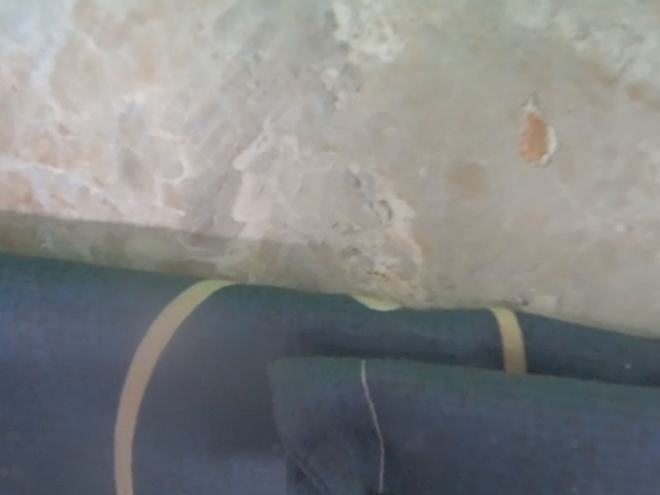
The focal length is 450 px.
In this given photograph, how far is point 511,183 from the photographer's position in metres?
0.10

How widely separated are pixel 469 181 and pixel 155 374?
0.268 ft

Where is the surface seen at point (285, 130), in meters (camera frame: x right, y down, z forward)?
(-0.010, -0.024, 0.101)

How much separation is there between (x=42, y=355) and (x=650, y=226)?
13.8 cm

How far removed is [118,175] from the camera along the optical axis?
0.357 feet

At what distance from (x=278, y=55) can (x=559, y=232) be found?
0.232 feet

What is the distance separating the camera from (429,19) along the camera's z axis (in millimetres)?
92

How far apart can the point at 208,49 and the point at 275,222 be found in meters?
0.04

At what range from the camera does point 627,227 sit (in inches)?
3.65

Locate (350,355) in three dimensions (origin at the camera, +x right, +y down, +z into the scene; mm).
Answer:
(5, 22, 98)

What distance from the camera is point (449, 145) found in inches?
3.77

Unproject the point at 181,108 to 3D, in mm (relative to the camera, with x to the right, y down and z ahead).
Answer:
(-33, -29, 104)

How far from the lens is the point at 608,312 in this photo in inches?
3.80

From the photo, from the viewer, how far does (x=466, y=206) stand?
0.320 feet

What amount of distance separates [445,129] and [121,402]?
3.73 inches

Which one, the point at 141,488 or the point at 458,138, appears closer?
the point at 458,138

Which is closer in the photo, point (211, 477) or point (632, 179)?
point (632, 179)

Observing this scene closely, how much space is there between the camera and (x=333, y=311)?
0.324 ft

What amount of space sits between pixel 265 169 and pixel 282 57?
0.02 meters

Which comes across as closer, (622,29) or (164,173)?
(622,29)

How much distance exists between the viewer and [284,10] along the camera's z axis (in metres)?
0.10
